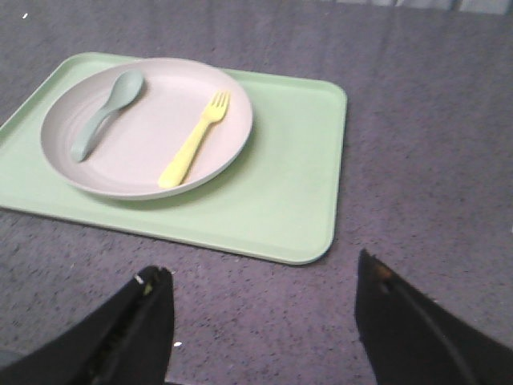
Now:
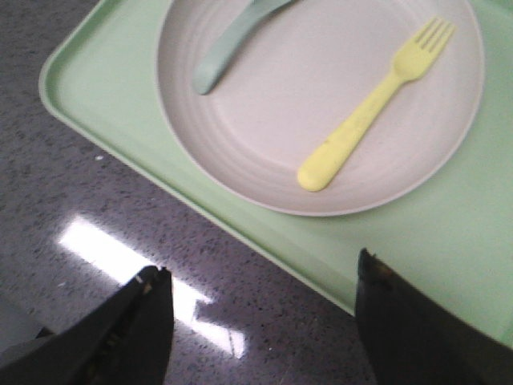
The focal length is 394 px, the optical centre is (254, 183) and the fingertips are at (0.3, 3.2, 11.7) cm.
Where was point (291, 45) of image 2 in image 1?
[136, 123]
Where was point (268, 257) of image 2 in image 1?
[153, 240]
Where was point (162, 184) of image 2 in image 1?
[61, 221]
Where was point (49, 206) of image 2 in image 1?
out of view
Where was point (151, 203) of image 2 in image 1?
[55, 235]
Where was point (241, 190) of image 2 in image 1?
[124, 204]
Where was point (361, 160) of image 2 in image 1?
[200, 166]
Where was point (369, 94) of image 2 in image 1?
[191, 131]
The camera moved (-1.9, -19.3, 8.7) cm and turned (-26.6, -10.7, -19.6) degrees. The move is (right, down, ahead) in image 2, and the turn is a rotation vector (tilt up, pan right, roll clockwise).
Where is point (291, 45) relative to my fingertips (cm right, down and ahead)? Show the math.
Match in image 1: (136, 123)
Lens distortion: small
Corrected for the turn = (136, 123) rotated by (26.6, 10.7, 19.6) degrees = (262, -119)
Disparity in y = -119 − 45 = -164 px
Pixels from centre = -119 − 183 = -302 px
Depth = (focal length × move down − pixels from centre × move ahead) ÷ disparity = (394 × (-19.3) − (-302) × 8.7) ÷ (-164) = (-7604.2 − (-2627.4)) ÷ (-164) = -4976.8 ÷ (-164) = 30.3 cm
Right of the camera = (x − centre x) × depth ÷ focal length = (291 − 254) × 30.3 ÷ 394 = 2.8 cm
Down from the camera = (y − centre y) × depth ÷ focal length = (45 − 183) × 30.3 ÷ 394 = -10.6 cm
Offset = (right, down, depth) − fingertips = (2.8, -10.6, 30.3) − (0.3, 3.2, 11.7) = (2.5, -13.8, 18.6) cm
Between the fingers? no
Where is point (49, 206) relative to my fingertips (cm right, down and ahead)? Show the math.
Match in image 1: out of view, so can't triangulate
Depth by eye ≈ 28.3 cm
Right of the camera = (x − centre x) × depth ÷ focal length = (49 − 254) × 28.3 ÷ 394 = -14.7 cm
Down from the camera = (y − centre y) × depth ÷ focal length = (206 − 183) × 28.3 ÷ 394 = 1.7 cm
Offset = (right, down, depth) − fingertips = (-14.7, 1.7, 28.3) − (0.3, 3.2, 11.7) = (-15.0, -1.5, 16.6) cm
Between the fingers? no
